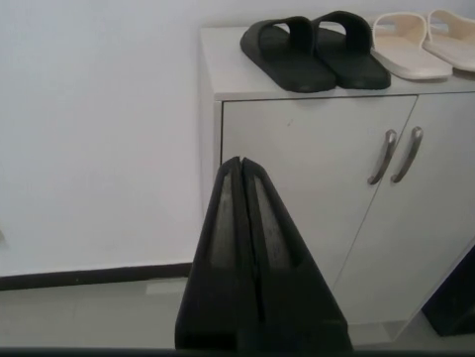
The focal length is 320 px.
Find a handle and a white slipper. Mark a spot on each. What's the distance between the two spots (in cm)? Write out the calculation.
Handle: at (390, 135), depth ≈ 36.4 cm
White slipper: at (454, 43), depth ≈ 38.9 cm
Gap across the image ≈ 15.1 cm
Depth gap = 38.9 − 36.4 = 2.5 cm
Straight-line distance = √(gap across the image² + depth gap²) = √(15.1² + 2.5²) = 15.3 cm
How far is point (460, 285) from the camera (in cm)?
68.0
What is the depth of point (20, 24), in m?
0.47
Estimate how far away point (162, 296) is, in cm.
85.0
